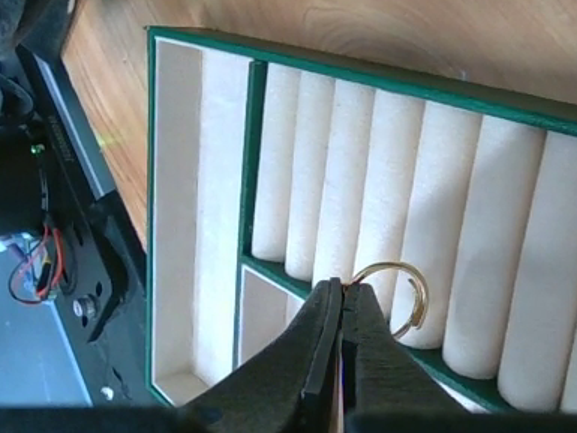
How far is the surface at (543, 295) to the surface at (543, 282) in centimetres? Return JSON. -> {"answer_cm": 0.3}
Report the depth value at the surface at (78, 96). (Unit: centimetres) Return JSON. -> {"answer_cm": 37.3}
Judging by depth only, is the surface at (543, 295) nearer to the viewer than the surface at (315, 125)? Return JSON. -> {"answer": true}
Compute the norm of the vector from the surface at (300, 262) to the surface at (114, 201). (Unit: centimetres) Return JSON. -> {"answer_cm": 18.9}
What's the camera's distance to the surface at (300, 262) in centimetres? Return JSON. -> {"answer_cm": 19.6}
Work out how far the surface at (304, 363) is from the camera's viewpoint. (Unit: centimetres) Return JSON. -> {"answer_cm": 9.4}
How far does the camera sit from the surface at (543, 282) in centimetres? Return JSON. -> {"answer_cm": 13.2}
